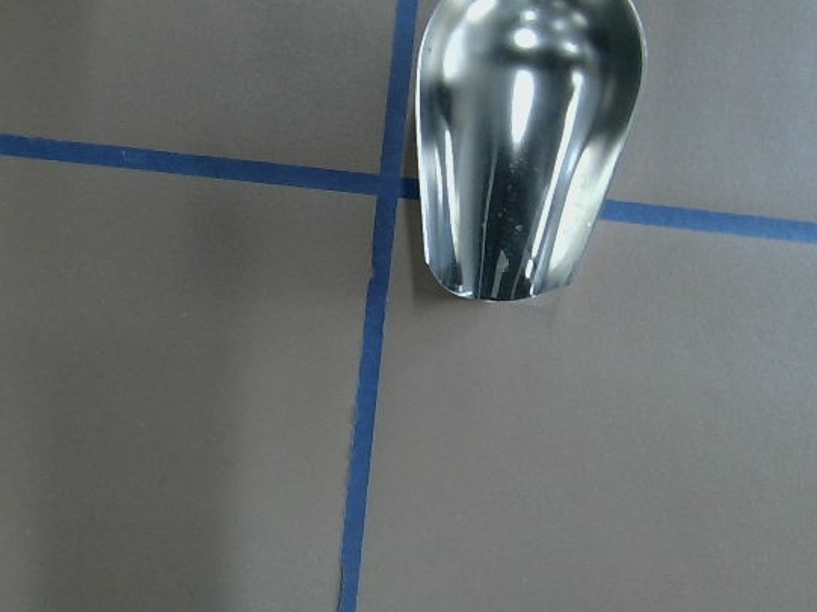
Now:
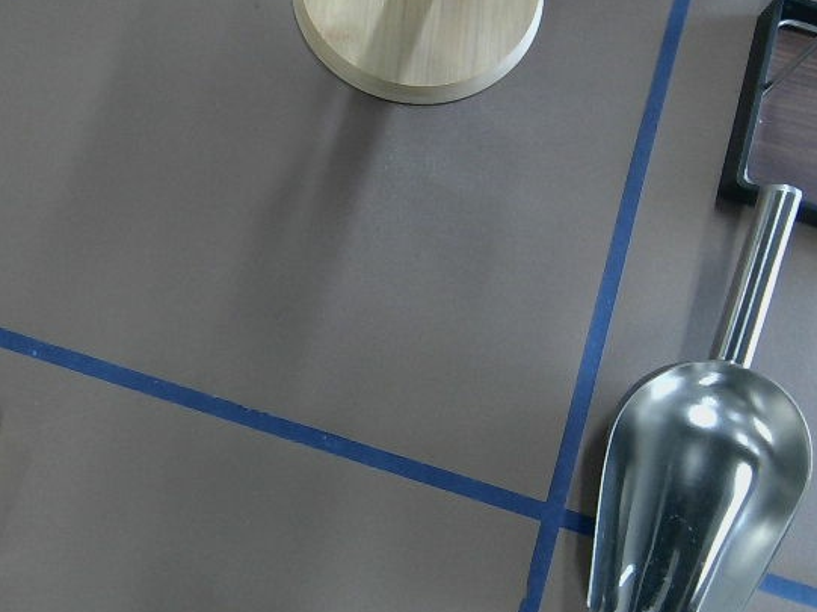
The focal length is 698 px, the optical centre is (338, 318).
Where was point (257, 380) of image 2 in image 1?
[32, 104]
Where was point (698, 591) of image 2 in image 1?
[543, 229]
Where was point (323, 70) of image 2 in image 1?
out of view
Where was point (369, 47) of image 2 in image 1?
out of view
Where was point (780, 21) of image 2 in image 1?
out of view
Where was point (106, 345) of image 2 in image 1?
out of view
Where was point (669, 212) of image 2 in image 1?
out of view
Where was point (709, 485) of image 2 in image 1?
[541, 113]
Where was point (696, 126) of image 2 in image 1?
out of view
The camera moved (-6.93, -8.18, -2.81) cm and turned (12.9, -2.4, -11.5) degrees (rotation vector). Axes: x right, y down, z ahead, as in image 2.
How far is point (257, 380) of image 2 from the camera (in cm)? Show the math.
Same point in image 1: (32, 104)
Lens distortion: small
Corrected for the turn = (32, 104) rotated by (-12.9, 2.4, 11.5) degrees = (110, 219)
Shift in y = 219 - 380 = -161 px
Pixels from centre = 219 - 318 = -99 px
Depth = (focal length · move down - pixels from centre · move ahead) / shift = (698 · (-8.18) - (-99) · (-2.81)) / (-161) = (-5709.64 - 278.19) / (-161) = -5987.83 / (-161) = 37.2 cm
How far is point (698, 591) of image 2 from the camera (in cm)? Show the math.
Same point in image 1: (543, 229)
Lens distortion: small
Corrected for the turn = (543, 229) rotated by (-12.9, 2.4, 11.5) degrees = (574, 432)
Shift in y = 432 - 591 = -159 px
Pixels from centre = 432 - 318 = 114 px
Depth = (focal length · move down - pixels from centre · move ahead) / shift = (698 · (-8.18) - 114 · (-2.81)) / (-159) = (-5709.64 - (-320.34)) / (-159) = -5389.3 / (-159) = 33.9 cm
